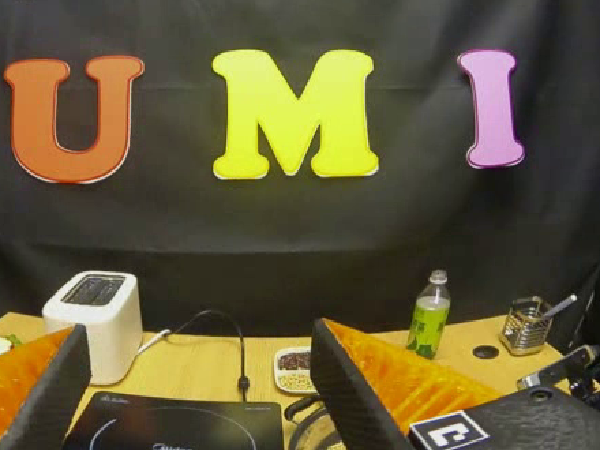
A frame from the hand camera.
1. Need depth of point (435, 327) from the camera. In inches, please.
27.0 inches
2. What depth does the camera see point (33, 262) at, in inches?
31.9 inches
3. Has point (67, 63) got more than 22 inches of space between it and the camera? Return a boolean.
True
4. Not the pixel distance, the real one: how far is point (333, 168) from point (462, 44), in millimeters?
435 millimeters
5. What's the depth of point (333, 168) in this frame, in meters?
0.868 meters
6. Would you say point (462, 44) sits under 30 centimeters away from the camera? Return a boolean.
False
